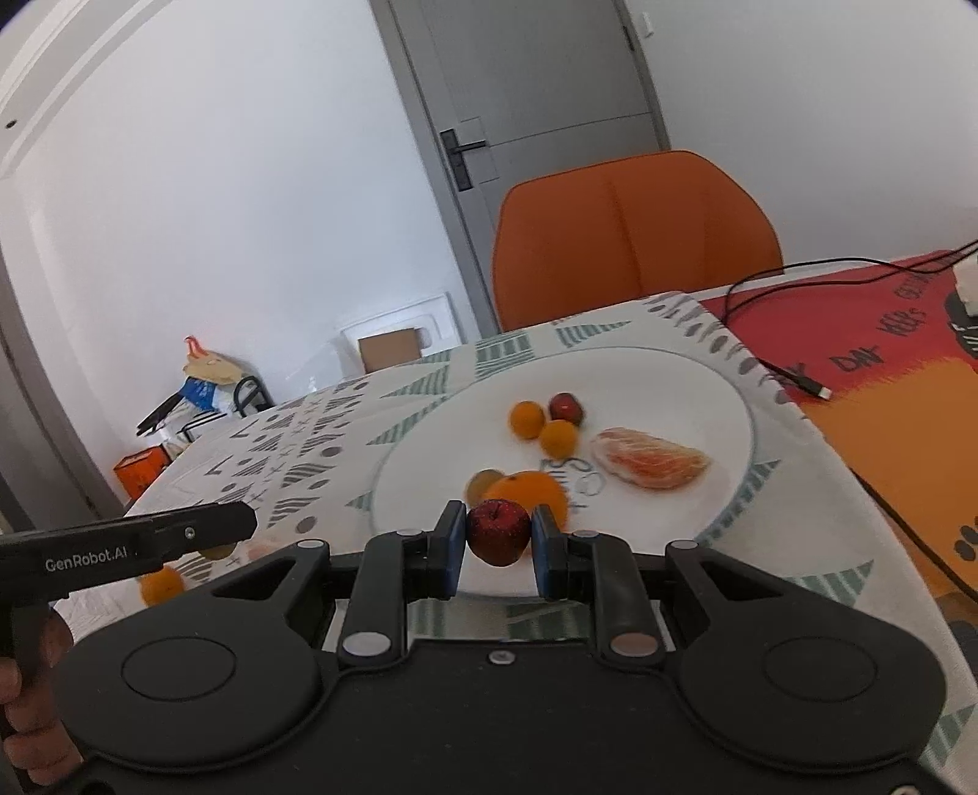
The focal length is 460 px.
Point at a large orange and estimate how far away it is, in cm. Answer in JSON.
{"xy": [531, 487], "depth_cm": 20.7}
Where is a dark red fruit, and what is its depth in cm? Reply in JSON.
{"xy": [497, 534], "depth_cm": 12.0}
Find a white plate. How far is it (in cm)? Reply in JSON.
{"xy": [660, 393], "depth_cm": 26.6}
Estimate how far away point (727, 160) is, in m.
1.050
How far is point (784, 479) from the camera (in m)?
0.198
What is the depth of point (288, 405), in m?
0.529
